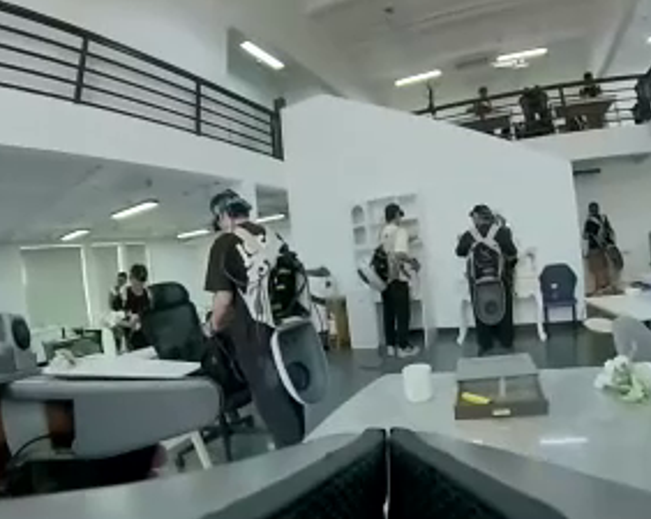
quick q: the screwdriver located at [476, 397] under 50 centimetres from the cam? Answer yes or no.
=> No.
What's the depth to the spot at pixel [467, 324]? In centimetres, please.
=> Approximately 404.3 centimetres.
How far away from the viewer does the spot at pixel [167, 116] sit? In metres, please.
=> It's about 3.901 metres away.
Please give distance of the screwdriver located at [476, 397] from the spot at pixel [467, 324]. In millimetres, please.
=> 3483 millimetres or so.
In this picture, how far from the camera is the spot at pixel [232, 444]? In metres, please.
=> The spot at pixel [232, 444] sits about 2.215 metres away.
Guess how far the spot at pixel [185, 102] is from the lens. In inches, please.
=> Somewhere near 155.3 inches.
